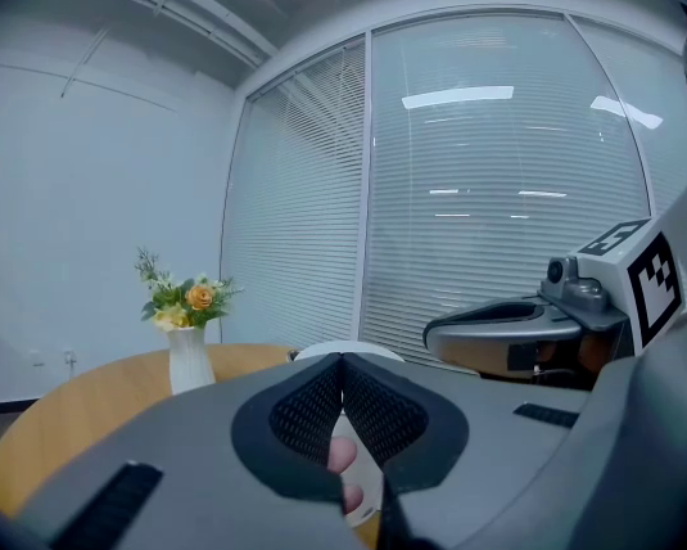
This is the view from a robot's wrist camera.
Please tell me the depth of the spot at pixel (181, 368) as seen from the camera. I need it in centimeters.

about 26.2 cm

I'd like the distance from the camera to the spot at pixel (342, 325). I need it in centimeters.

about 77.4 cm

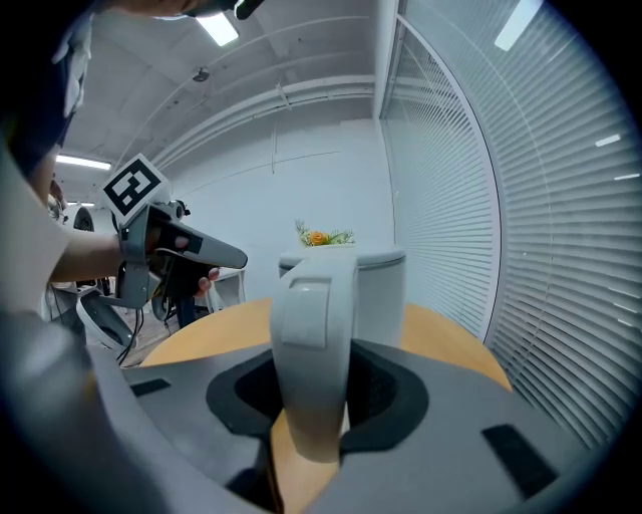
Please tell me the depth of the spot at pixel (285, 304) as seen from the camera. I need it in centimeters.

about 6.9 cm

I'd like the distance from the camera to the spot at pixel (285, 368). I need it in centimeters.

about 6.7 cm

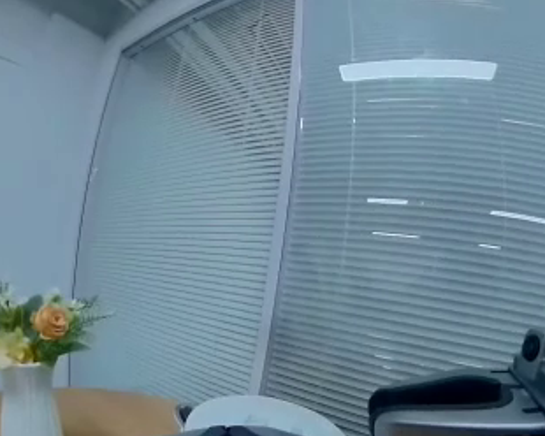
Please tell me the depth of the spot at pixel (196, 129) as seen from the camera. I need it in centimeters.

about 100.2 cm

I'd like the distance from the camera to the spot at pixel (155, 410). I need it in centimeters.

about 49.6 cm

